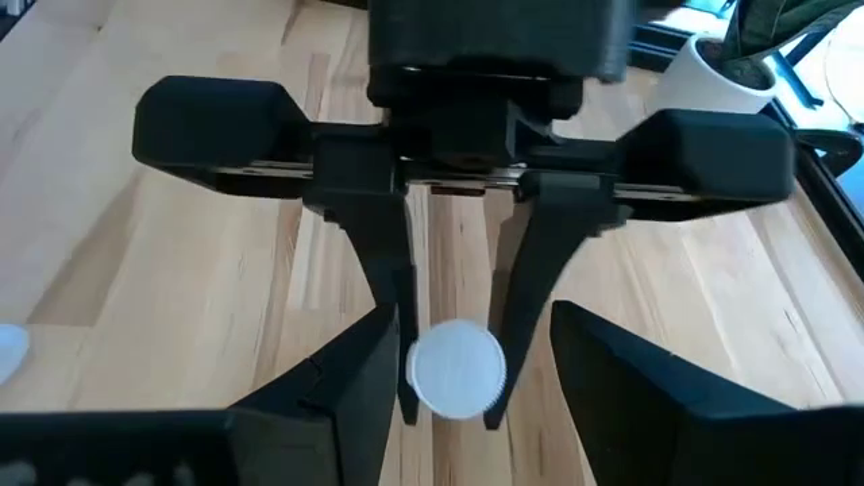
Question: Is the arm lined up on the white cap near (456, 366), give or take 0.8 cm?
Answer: no

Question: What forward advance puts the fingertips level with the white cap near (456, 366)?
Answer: 0.5 cm

